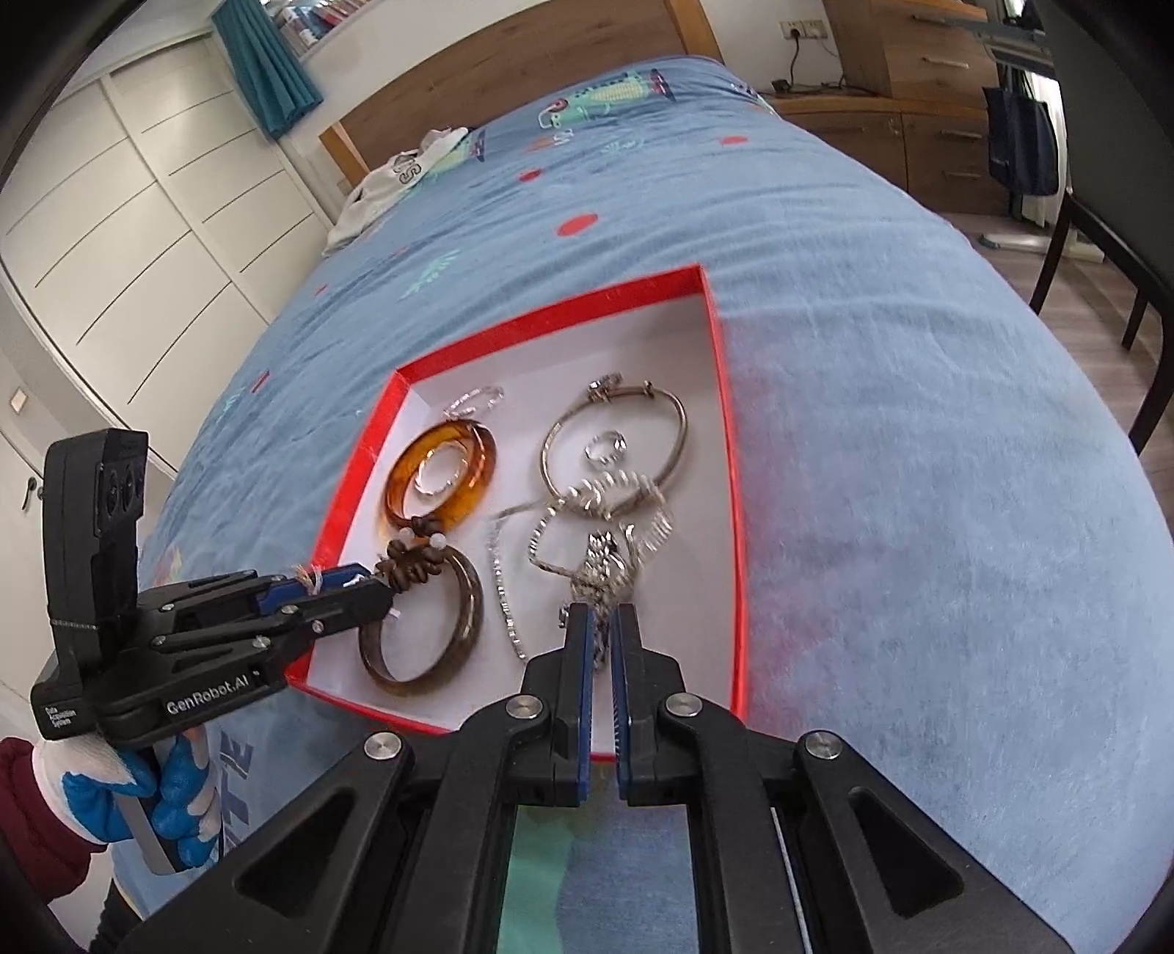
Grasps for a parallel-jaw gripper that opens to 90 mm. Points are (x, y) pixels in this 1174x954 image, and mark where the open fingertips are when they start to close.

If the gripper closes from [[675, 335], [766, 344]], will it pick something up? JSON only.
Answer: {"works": false, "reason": "off_balance"}

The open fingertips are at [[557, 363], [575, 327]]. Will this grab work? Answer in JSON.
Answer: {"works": true}

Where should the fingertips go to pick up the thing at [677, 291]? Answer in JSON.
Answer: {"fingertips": [[689, 472], [791, 490]]}

